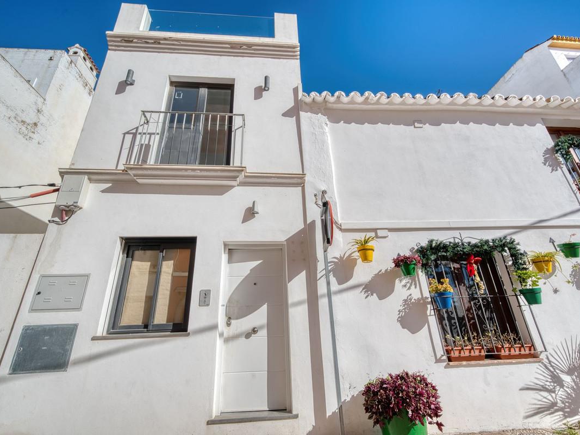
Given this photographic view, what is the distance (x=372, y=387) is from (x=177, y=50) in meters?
6.36

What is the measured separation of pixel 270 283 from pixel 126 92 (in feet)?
13.5

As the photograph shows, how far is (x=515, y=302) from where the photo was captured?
3.85m

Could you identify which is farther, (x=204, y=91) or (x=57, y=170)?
(x=57, y=170)

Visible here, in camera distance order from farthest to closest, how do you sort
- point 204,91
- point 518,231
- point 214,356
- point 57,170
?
point 57,170, point 204,91, point 518,231, point 214,356

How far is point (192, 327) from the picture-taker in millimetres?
3250

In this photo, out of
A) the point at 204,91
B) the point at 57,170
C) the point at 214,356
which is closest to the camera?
the point at 214,356

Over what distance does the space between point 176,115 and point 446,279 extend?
16.4ft

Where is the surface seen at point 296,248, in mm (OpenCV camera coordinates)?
(89, 439, 3761)

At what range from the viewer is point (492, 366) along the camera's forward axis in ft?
11.4

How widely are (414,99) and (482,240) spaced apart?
2.75m

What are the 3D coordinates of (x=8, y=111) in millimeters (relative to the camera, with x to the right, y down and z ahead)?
(-5703, -2151, 5367)

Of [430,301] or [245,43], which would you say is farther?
[245,43]

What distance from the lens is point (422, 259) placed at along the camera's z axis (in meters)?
3.90

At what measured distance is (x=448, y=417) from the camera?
3206 mm

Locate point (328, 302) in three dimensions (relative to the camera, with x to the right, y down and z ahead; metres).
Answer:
(0.50, 1.10, 3.48)

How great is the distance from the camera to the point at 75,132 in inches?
279

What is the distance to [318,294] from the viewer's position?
351 centimetres

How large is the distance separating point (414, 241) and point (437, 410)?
2.09m

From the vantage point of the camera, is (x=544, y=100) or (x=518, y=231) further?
(x=544, y=100)

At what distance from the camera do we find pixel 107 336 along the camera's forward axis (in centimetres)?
310

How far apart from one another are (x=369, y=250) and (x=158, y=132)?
3784mm

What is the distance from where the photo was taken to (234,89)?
5033mm
